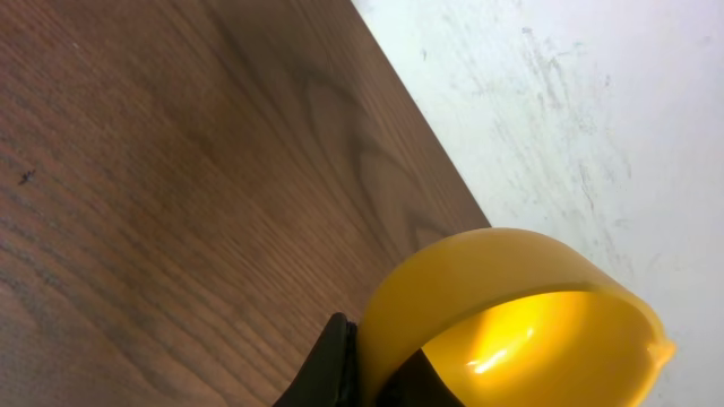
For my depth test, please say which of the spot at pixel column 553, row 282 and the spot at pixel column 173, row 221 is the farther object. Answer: The farther one is the spot at pixel column 173, row 221.
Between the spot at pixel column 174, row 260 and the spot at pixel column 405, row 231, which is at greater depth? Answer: The spot at pixel column 405, row 231 is farther.
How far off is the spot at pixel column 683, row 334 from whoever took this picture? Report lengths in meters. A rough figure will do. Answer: Close to 0.50 m.
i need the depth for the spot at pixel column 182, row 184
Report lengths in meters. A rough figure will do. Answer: 0.25 m.
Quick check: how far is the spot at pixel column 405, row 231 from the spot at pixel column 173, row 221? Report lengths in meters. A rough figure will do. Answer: About 0.23 m apart.
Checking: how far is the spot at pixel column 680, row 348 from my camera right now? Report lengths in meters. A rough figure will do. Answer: Estimated at 0.53 m.
